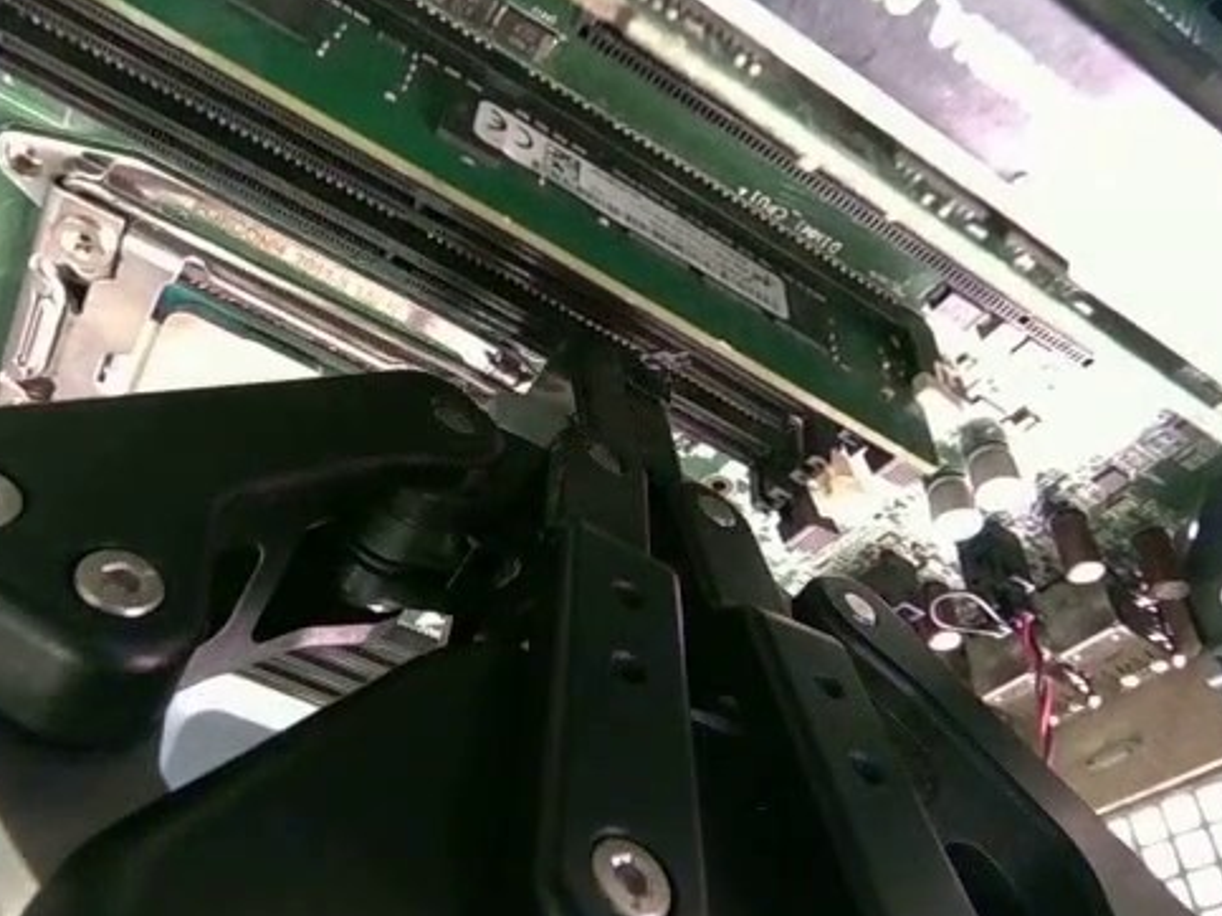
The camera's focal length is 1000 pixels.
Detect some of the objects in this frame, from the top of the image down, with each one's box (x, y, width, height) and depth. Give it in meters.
1. cylindrical capacitor: [966, 428, 64, 86], 0.164 m
2. cylindrical capacitor: [926, 471, 58, 73], 0.170 m
3. cylindrical capacitor: [1047, 506, 59, 79], 0.171 m
4. cylindrical capacitor: [1131, 526, 58, 76], 0.174 m
5. cylindrical capacitor: [918, 579, 46, 74], 0.186 m
6. thin red wire: [1020, 615, 35, 152], 0.169 m

